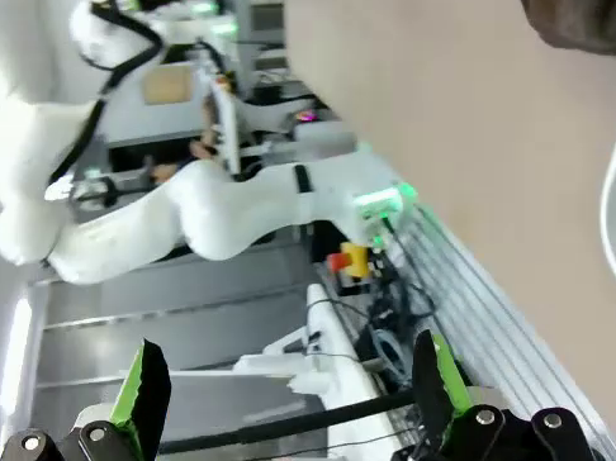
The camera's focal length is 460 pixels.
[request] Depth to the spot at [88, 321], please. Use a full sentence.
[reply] Along the camera's viewing axis, the spot at [88, 321] is 339.9 cm out.
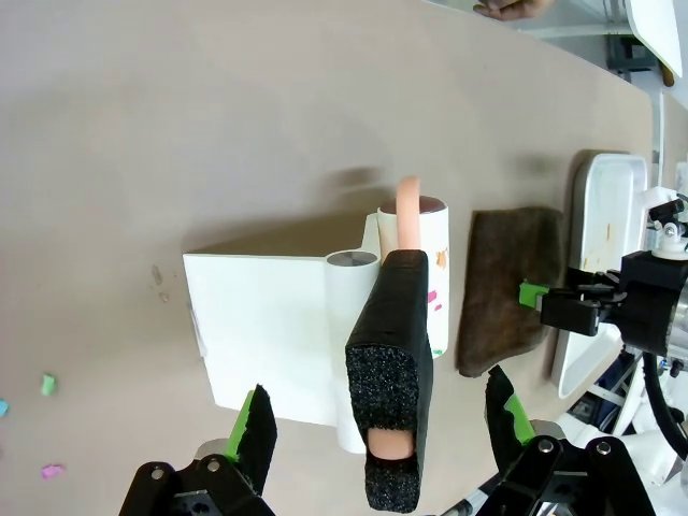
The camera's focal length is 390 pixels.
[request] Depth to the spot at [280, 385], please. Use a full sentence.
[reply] Along the camera's viewing axis, the spot at [280, 385] is 21.3 cm out.
